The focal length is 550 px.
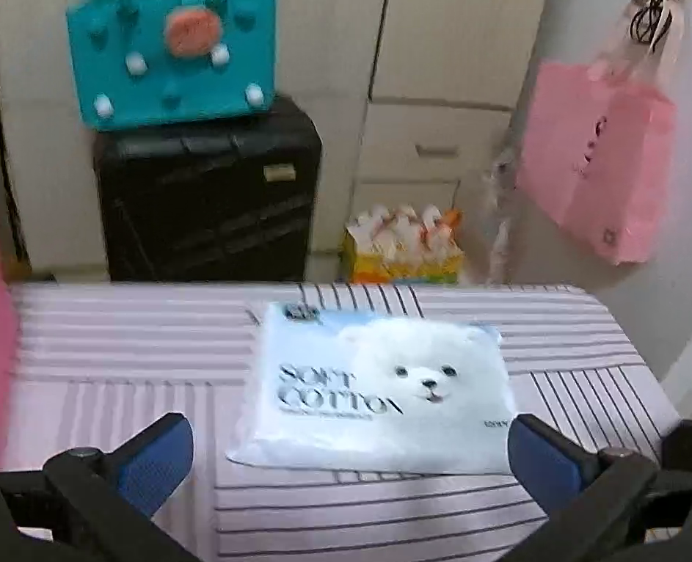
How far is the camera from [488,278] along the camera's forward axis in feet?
3.91

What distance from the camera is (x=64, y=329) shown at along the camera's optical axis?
27.7 centimetres

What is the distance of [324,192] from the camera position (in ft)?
3.81

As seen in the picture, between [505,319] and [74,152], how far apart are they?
0.89 meters

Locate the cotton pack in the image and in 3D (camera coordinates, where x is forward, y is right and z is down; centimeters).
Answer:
(373,389), at (25.6, 1.3, 5.1)

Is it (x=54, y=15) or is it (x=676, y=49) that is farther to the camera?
(x=54, y=15)

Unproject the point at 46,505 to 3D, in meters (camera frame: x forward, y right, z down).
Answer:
(0.078, -0.051, 0.038)

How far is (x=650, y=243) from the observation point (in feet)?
2.50

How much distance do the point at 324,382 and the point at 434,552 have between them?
9.3 cm

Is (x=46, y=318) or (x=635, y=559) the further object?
(x=46, y=318)

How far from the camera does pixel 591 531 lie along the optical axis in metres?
0.07

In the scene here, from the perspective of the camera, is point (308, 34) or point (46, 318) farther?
point (308, 34)

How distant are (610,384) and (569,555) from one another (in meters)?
0.29

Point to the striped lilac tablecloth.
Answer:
(133, 354)

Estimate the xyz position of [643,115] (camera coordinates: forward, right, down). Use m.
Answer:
(0.688, 0.431, -0.242)

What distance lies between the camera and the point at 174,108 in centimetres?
76.8

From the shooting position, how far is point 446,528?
225 mm

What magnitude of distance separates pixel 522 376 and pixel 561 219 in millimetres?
661

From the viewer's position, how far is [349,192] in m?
1.18
